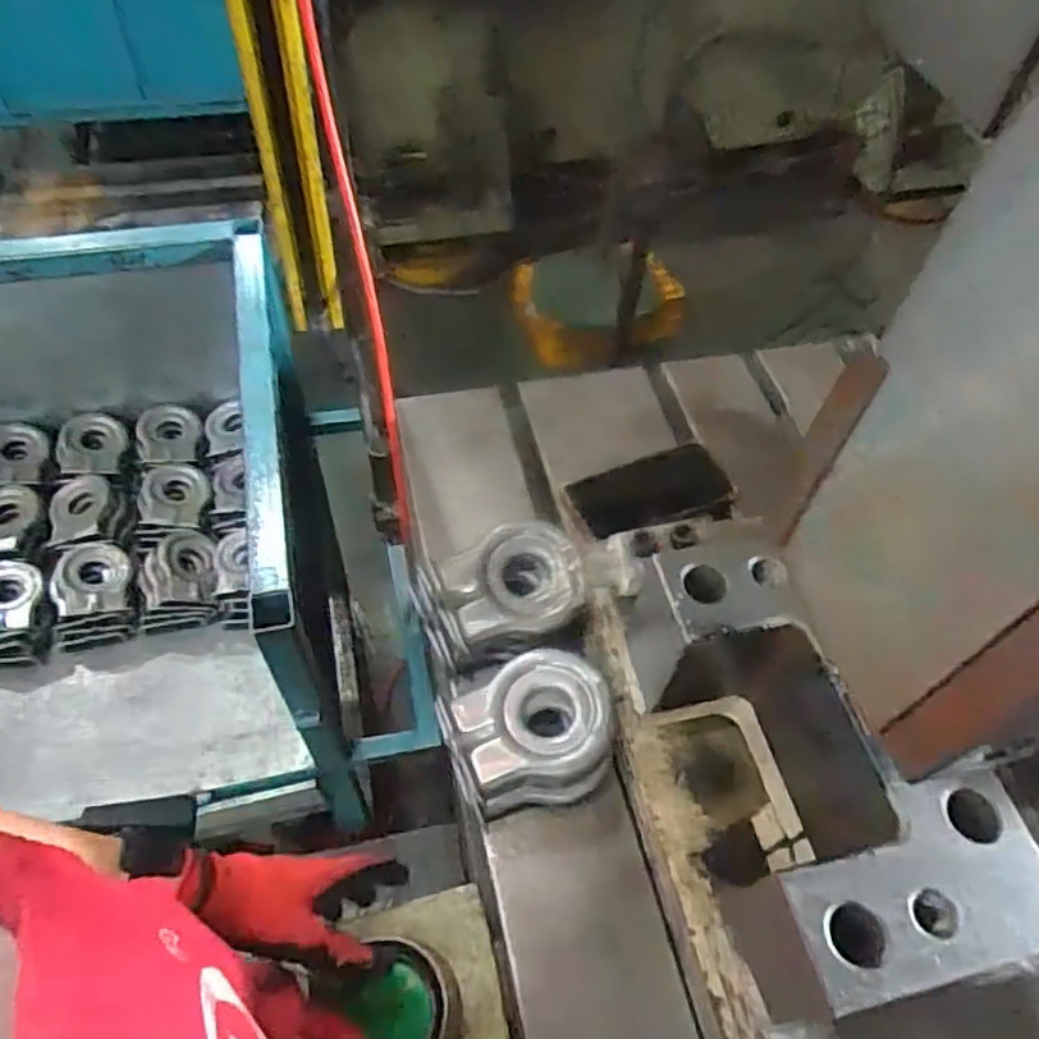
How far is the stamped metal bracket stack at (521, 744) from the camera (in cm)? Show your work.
Edges: (531, 649), (531, 806)
Real size ~ 12.3 cm
Size in pixels = 806 - 649 = 157 px
Focal length ~ 780 px
Depth = focal length * real size / size in pixels = 780 * 12.3 / 157 = 61.1 cm
